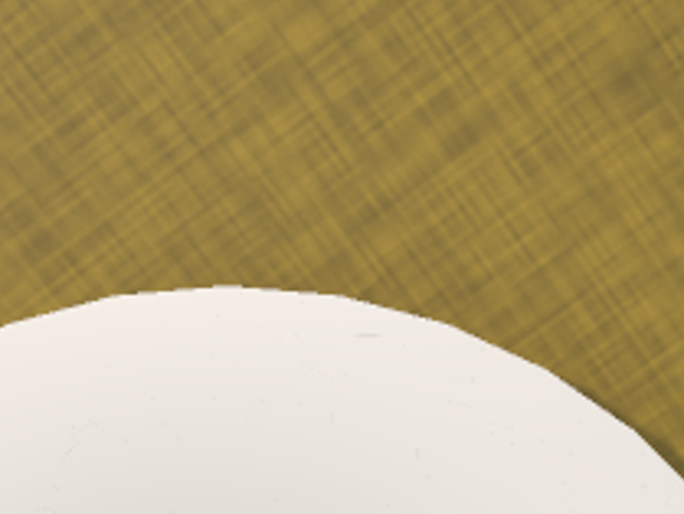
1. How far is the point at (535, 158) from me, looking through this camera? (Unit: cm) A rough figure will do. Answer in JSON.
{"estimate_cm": 20}
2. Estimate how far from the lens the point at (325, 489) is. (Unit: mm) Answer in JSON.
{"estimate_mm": 205}
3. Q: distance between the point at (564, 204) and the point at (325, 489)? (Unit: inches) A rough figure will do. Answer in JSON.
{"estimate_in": 3}
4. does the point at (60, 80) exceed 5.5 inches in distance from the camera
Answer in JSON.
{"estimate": true}
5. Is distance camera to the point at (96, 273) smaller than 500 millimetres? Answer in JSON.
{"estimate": true}
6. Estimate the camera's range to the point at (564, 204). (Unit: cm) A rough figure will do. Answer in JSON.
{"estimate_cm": 20}
